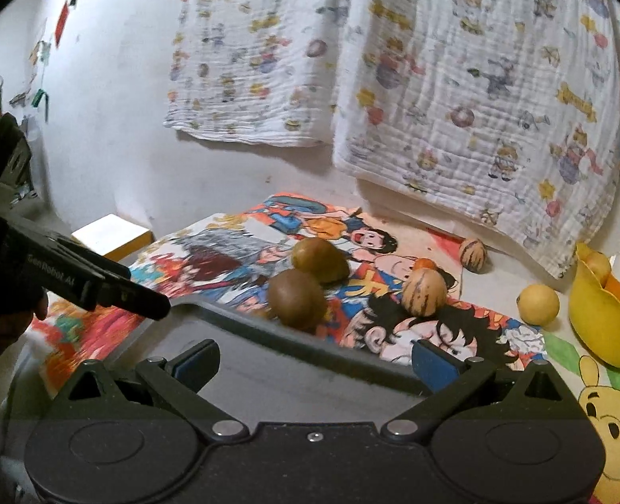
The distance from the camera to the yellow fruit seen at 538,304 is 0.290 meters.
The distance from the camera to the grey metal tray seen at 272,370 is 0.229 meters.
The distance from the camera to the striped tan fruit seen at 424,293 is 0.296 meters.
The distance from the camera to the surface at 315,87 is 0.463 meters.
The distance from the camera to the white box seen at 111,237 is 0.925 meters.
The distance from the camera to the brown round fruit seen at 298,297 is 0.273 meters.
